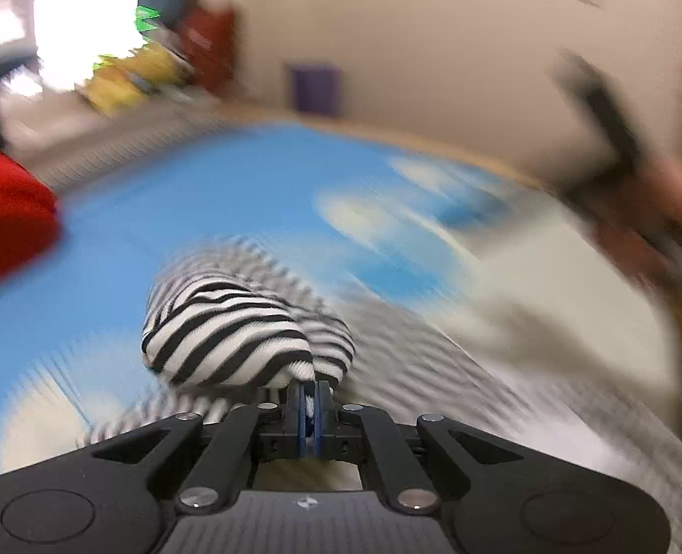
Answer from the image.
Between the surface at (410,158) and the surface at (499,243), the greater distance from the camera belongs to the surface at (410,158).
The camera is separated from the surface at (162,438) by 7.7 centimeters.
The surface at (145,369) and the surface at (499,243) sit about 54.9 centimeters from each other.
